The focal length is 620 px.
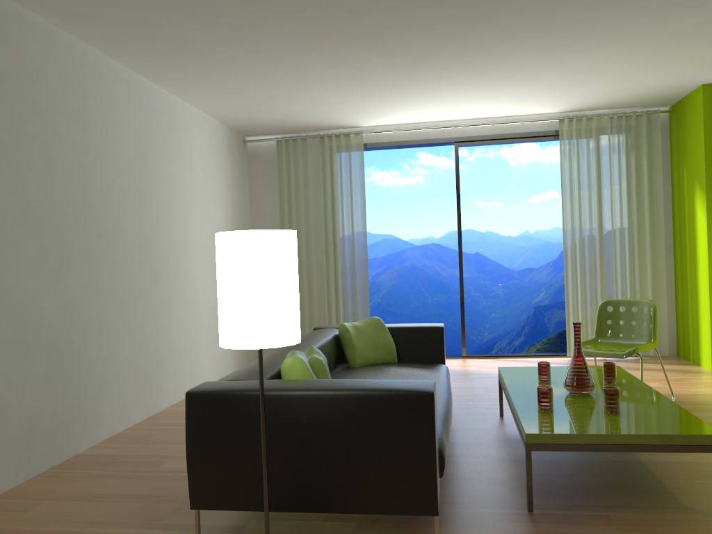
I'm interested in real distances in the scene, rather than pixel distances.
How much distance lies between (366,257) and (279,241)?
15.9ft

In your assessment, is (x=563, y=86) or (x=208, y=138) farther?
(x=208, y=138)

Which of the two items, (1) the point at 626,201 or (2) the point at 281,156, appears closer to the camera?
(1) the point at 626,201

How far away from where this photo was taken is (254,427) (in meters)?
2.44

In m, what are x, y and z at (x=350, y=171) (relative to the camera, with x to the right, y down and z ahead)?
(-0.07, -1.08, 6.96)

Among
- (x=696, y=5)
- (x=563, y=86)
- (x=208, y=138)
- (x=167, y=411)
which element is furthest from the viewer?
(x=208, y=138)

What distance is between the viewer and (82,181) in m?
3.98

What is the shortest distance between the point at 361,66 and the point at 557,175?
28.6 ft

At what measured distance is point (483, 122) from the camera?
6840 millimetres

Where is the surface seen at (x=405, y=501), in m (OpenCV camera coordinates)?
(0.19, 0.90, 2.36)

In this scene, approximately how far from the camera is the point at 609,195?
6.51 metres

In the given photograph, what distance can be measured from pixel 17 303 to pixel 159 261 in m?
1.67

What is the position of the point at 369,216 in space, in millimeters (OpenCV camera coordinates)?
(287, -1068, 13062)

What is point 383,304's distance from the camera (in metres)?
13.1

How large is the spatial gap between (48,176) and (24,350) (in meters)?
1.02

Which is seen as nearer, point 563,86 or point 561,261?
point 563,86

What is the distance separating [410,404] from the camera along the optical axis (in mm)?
2353

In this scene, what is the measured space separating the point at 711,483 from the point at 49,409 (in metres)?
3.55

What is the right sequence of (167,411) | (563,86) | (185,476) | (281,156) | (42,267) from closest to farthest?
(185,476)
(42,267)
(167,411)
(563,86)
(281,156)

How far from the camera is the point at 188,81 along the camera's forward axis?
4965 mm

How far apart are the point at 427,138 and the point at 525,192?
638cm

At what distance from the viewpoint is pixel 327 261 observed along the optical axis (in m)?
7.04

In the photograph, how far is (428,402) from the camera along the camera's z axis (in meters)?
2.35
